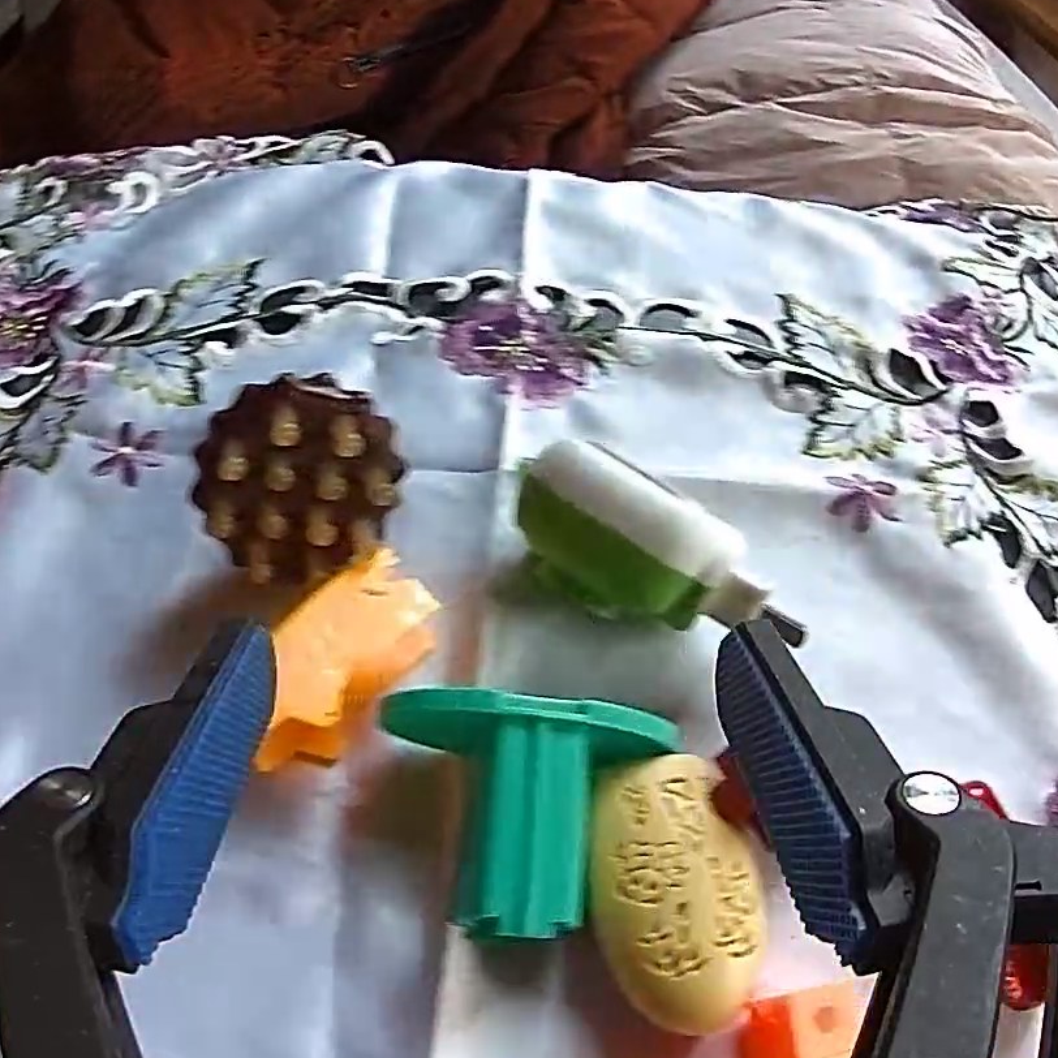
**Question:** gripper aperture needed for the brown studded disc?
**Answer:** 6.1 centimetres

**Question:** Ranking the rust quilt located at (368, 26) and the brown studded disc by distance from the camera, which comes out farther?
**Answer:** The rust quilt

